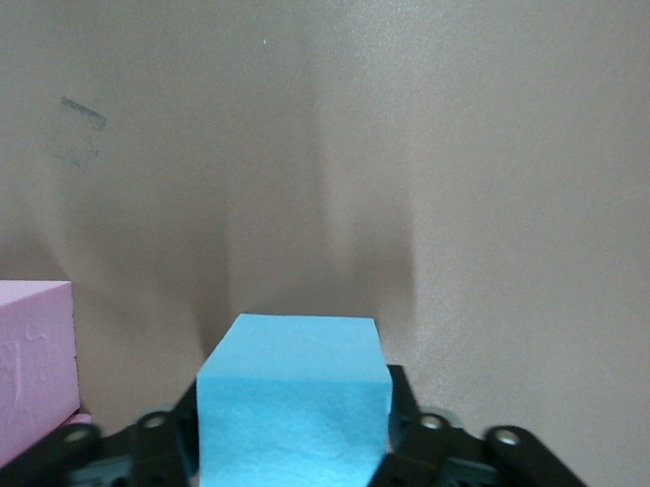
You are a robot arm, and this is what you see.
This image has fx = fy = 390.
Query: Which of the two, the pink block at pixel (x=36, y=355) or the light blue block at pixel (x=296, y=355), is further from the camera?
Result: The pink block sits farther back.
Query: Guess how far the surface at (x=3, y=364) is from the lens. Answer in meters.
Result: The depth is 0.136 meters.
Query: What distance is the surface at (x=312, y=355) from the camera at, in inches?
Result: Looks like 5.0 inches.
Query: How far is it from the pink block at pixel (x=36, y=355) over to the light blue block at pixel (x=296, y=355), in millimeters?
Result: Somewhere around 106 millimeters.
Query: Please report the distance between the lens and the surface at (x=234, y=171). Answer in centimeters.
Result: Around 16.5 centimeters.
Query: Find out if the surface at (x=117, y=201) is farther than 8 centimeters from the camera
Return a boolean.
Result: true
